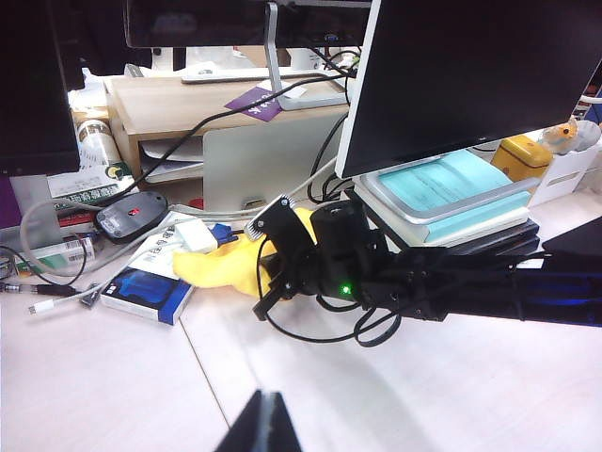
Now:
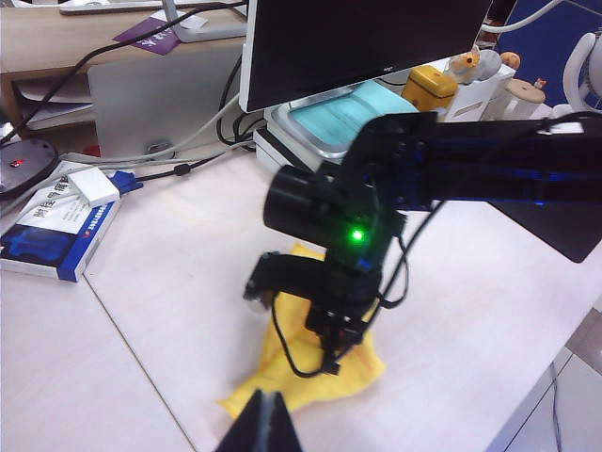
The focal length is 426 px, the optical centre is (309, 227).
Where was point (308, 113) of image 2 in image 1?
[395, 178]
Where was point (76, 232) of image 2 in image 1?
[177, 278]
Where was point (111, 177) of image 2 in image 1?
[211, 229]
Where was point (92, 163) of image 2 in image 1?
[196, 215]
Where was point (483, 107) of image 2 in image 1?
[579, 177]
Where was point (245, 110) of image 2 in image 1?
[341, 176]
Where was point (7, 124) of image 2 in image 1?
[129, 177]
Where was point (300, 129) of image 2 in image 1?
[388, 193]
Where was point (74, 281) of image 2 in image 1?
[171, 324]
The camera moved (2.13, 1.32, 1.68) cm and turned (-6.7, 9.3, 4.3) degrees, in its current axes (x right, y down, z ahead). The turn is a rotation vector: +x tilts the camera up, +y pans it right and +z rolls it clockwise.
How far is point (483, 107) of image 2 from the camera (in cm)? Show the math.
Same point in image 1: (579, 177)
Lens distortion: small
Without the rotation = (579, 177) rotated by (6.7, -9.3, -4.3) degrees = (489, 115)
Shift in y = 115 - 107 = 8 px, too small to triangulate
Depth by eye ≈ 97.3 cm
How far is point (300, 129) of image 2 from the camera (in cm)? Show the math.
Same point in image 1: (388, 193)
Lens distortion: small
Without the rotation = (388, 193) rotated by (6.7, -9.3, -4.3) degrees = (314, 140)
Shift in x = 314 - 300 = 14 px
Pixels from centre = 314 - 309 = 5 px
Depth = (focal length · move right - pixels from centre · move ahead) / shift = (426 · 2.13 - 5 · 1.68) / 14 = (907.38 - 8.4) / 14 = 898.98 / 14 = 64.2 cm
